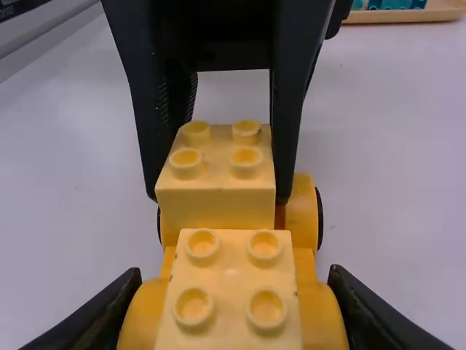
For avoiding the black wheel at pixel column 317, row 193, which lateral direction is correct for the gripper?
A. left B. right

A

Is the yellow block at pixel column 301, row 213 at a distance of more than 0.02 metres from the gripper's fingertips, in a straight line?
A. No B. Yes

B

